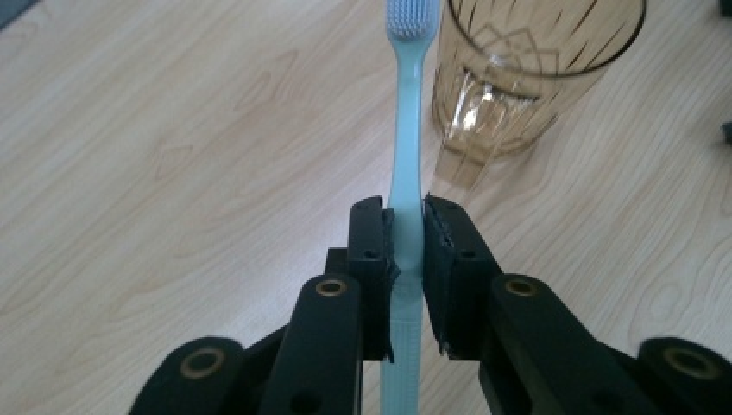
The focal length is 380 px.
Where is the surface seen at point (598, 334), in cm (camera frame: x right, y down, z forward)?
(13.0, 7.1, 20.8)

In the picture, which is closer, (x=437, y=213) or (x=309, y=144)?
(x=437, y=213)

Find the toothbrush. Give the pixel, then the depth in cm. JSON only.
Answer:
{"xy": [406, 130], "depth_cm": 9.8}

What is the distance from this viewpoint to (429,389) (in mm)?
206

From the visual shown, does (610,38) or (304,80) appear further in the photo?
(304,80)

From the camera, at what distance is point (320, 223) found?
235 mm

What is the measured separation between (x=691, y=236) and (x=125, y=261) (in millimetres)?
345

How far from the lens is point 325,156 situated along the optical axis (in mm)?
246

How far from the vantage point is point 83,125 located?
0.868 ft

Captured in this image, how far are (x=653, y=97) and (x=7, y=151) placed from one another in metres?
0.442

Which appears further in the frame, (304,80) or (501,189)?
(304,80)

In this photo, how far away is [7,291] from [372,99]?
0.869 ft

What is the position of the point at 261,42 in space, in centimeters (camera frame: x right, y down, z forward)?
(-7.6, -12.0, 27.2)

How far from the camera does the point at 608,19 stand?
0.534 ft

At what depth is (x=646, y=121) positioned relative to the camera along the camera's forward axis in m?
0.237

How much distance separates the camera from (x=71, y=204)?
25.0 cm

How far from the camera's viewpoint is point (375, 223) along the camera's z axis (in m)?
0.092

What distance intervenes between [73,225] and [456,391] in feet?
0.860
